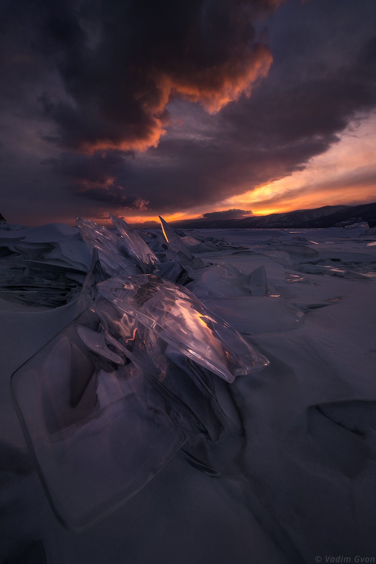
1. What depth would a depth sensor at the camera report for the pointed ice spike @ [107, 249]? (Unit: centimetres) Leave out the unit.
149.3
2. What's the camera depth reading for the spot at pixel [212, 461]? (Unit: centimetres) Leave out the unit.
61.3
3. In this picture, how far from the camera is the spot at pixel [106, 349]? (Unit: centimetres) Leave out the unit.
75.5
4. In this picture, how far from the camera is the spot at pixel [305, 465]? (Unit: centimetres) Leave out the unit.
60.3
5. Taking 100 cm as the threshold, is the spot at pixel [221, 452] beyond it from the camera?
no
